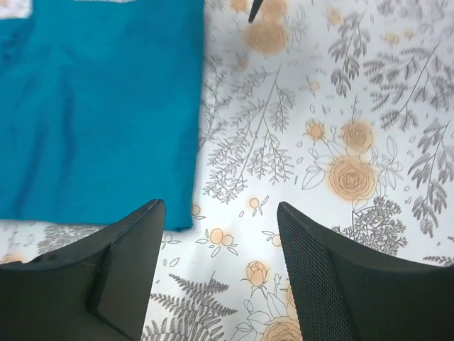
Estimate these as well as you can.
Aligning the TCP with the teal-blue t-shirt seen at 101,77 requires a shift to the left.
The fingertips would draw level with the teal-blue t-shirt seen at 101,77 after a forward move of 17 cm.
